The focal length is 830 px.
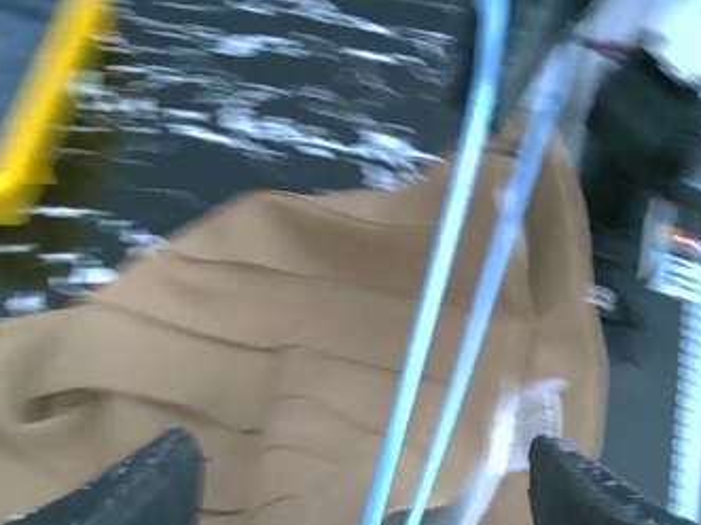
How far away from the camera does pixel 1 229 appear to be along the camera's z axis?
589mm

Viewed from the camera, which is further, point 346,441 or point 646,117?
point 646,117

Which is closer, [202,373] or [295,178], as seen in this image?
[202,373]

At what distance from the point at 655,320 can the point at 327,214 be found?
24.8 cm

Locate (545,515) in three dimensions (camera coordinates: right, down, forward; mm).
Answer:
(32, 42, 132)

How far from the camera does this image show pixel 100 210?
0.60 m

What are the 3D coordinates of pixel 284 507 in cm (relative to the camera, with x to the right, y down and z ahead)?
(-3.6, 13.3, 44.0)

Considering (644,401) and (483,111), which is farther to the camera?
(644,401)

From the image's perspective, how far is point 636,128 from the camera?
51.5 cm

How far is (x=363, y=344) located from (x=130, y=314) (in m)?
0.14

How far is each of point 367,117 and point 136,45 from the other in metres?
0.20

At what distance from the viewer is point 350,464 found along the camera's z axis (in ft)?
1.50

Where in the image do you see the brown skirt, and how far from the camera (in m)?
(227, 379), 0.485 m

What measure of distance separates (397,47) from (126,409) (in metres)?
0.40

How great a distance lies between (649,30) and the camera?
50.9cm

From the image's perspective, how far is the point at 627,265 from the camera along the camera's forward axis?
1.986 ft

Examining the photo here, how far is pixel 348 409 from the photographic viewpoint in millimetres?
480

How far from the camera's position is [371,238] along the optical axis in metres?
0.53
